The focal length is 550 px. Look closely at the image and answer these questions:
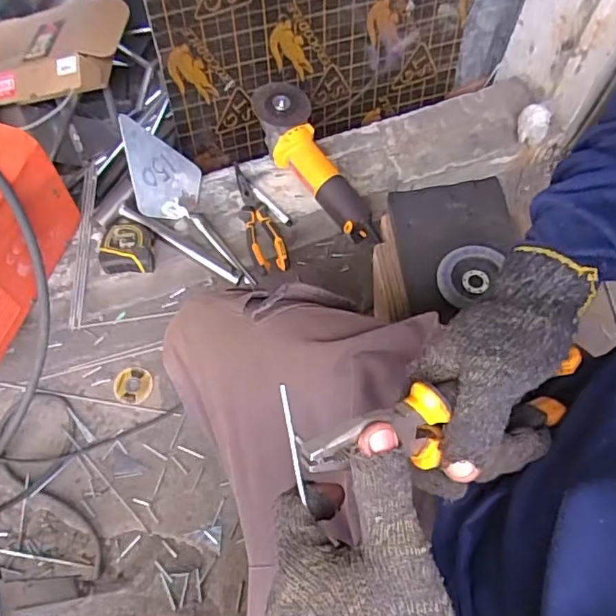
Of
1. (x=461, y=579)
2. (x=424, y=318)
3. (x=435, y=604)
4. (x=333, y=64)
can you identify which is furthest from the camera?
(x=333, y=64)

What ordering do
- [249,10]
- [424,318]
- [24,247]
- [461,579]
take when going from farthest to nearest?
[249,10] > [24,247] > [424,318] > [461,579]

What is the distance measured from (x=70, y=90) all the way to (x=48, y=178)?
49.1 centimetres

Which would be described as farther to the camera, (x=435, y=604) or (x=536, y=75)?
(x=536, y=75)

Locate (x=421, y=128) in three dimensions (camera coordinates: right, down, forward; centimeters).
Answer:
(19.7, -31.8, 100.4)

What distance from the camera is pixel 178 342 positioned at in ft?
1.895

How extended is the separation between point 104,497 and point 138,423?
119mm

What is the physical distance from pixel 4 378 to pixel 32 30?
848 millimetres

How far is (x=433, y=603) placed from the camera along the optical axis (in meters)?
0.261

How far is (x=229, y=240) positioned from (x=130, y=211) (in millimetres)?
166

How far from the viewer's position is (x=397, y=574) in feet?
0.862

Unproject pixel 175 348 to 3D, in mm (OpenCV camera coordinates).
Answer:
(-145, 44, 582)

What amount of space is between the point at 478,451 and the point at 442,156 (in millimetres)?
775

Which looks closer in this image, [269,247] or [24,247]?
[24,247]

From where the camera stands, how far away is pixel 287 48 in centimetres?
92.6

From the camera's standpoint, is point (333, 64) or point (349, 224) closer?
point (349, 224)

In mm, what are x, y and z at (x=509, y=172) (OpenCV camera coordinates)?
(363, -246, 1041)

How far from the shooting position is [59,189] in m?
0.786

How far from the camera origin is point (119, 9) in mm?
1223

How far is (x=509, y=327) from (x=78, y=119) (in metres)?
1.344

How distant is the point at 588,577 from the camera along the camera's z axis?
289mm

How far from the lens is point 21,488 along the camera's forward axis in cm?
78.8

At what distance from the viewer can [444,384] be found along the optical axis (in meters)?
0.326
